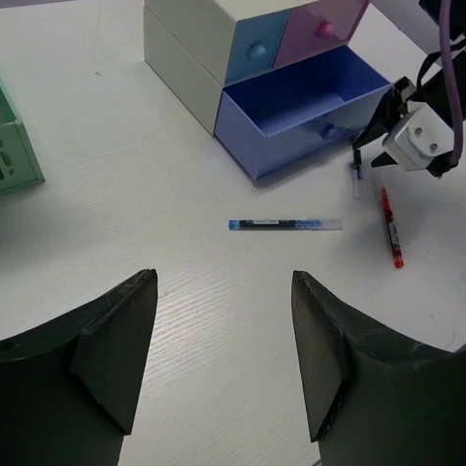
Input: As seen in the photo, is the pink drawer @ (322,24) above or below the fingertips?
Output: above
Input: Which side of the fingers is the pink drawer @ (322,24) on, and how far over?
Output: 4.2 in right
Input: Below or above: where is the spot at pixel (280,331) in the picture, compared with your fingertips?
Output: below
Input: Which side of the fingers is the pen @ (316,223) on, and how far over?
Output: 3.9 in right
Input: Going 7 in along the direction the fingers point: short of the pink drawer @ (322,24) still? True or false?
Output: true
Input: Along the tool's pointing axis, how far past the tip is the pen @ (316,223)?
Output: 8.8 in
